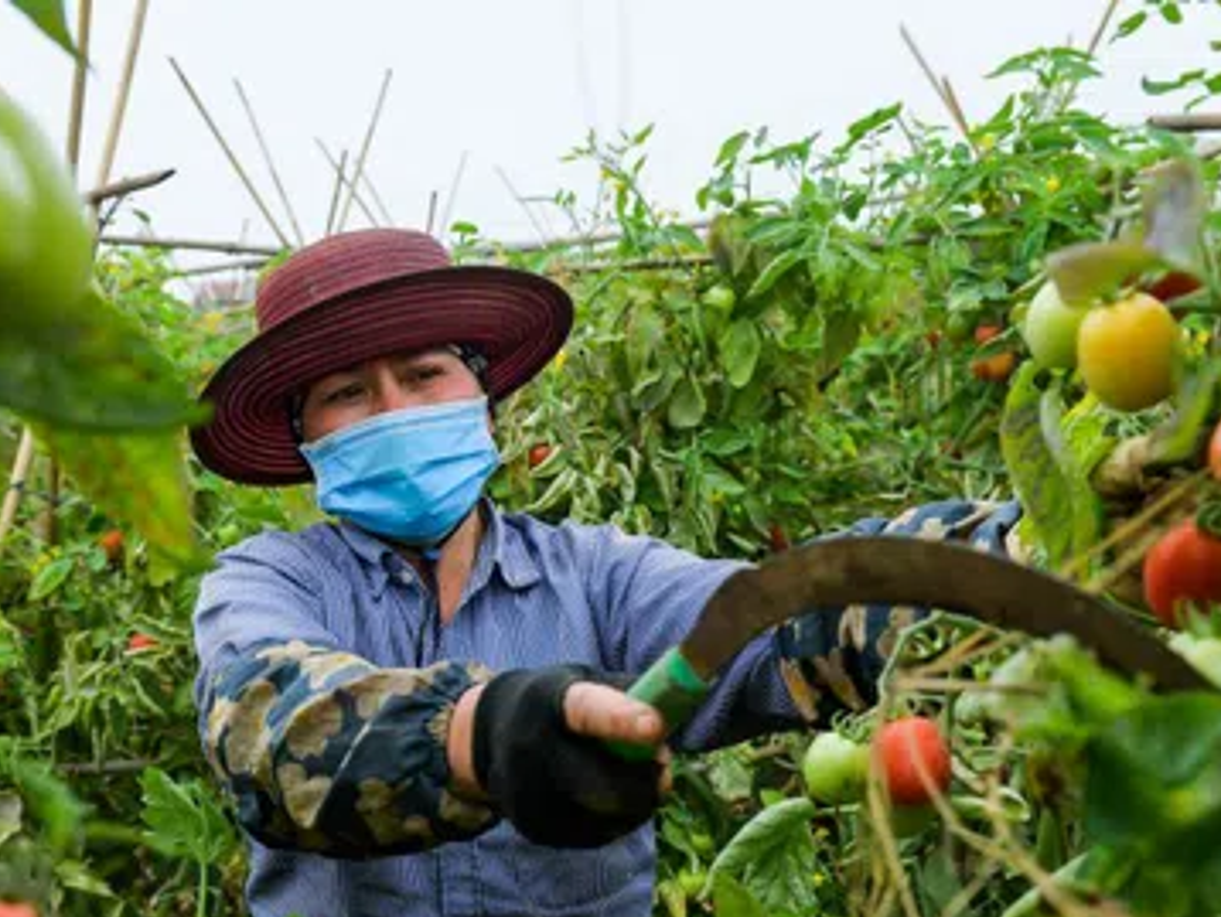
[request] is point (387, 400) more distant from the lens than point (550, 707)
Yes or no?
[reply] Yes.
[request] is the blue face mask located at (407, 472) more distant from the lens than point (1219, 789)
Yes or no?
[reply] Yes.
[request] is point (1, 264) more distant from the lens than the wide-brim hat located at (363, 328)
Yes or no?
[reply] No.
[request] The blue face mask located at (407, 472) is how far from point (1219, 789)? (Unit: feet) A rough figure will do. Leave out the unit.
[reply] 4
